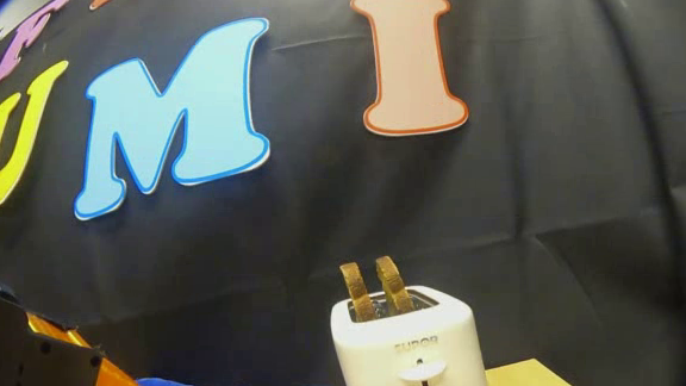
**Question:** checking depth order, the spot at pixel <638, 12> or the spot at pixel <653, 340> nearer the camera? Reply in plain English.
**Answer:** The spot at pixel <653, 340> is in front.

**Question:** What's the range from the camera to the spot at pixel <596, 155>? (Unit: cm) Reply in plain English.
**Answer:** Somewhere near 45.8 centimeters.

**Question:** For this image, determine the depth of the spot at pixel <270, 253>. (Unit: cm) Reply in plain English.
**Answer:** It's 50.1 centimeters away.

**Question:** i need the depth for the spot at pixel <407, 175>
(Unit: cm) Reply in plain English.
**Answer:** Looks like 53.4 centimeters.

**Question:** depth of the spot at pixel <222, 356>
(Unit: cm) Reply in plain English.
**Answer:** 48.0 centimeters.

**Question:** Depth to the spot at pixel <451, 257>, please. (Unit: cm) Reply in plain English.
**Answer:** Approximately 51.1 centimeters.

